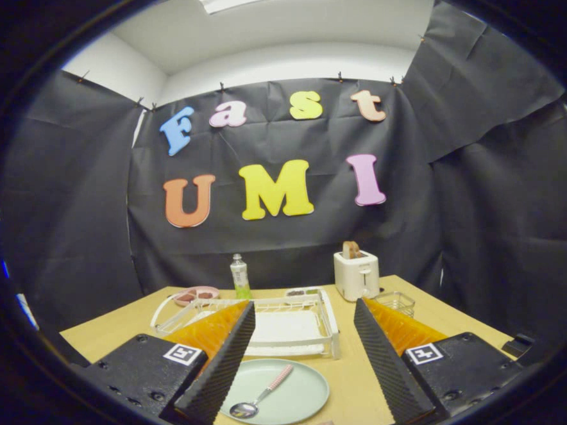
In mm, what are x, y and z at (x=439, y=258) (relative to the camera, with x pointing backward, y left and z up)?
(-902, -883, -292)

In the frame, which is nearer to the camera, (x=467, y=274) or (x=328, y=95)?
(x=467, y=274)

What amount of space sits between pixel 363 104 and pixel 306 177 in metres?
0.68

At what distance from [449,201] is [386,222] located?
1.275 ft

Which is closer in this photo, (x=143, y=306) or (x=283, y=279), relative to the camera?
(x=143, y=306)

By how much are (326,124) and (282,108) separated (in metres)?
0.28

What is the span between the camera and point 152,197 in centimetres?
103.3

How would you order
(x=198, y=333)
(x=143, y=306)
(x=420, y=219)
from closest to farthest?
(x=198, y=333) → (x=143, y=306) → (x=420, y=219)

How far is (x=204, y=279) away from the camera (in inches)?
38.20

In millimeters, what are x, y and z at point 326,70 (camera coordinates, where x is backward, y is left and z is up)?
(-1090, -254, 1163)

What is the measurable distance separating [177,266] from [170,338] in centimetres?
107.5

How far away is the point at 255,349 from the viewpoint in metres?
0.34

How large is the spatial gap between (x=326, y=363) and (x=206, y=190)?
997 millimetres

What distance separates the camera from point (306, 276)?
950 millimetres

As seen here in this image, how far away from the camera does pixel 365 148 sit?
1.01m

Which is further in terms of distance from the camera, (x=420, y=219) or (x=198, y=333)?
(x=420, y=219)

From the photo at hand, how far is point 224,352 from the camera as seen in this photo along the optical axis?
2.84 inches

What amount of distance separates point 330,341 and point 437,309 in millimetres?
342

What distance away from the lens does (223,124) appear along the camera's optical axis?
3.469ft

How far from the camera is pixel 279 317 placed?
54.2 cm

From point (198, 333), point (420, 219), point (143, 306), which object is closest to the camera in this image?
point (198, 333)

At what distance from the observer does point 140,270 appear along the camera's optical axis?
984 mm

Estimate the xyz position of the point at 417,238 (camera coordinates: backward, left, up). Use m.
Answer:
(-0.929, -0.709, -0.152)
